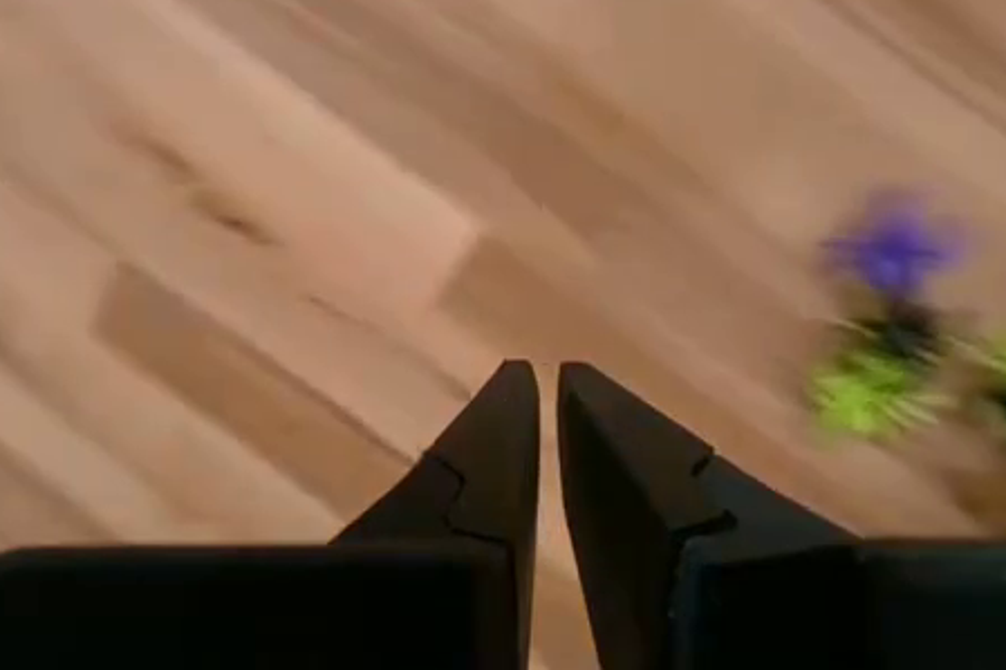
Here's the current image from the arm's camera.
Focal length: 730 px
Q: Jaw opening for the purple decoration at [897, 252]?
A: 2.2 centimetres
